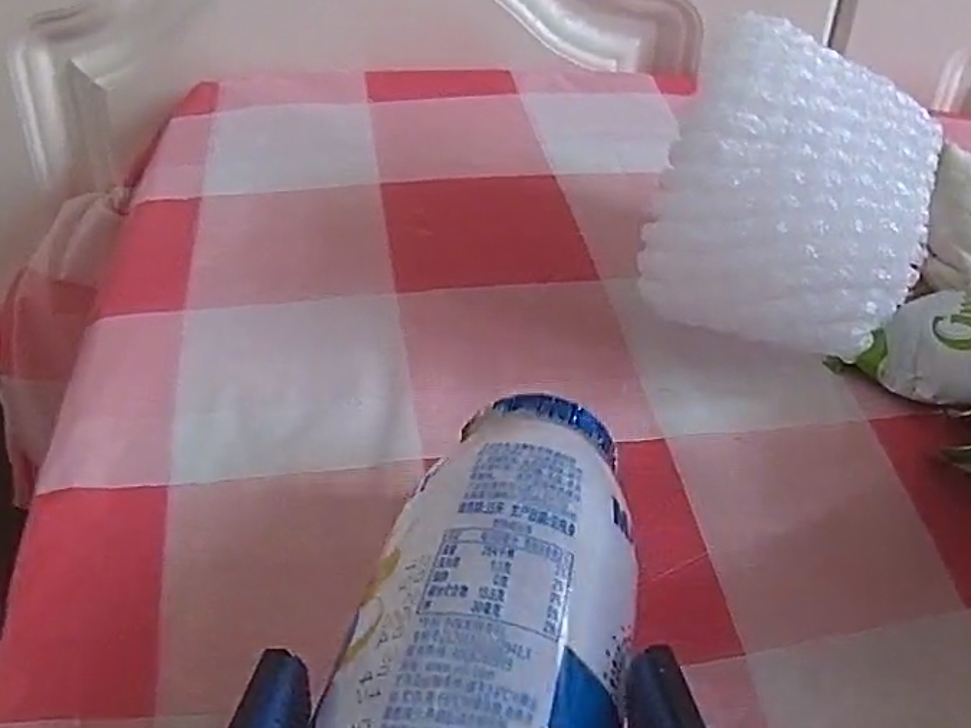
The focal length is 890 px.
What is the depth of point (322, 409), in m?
0.200
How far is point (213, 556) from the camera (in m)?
0.172
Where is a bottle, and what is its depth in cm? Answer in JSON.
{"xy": [478, 672], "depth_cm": 10.0}
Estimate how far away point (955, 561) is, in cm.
17.9
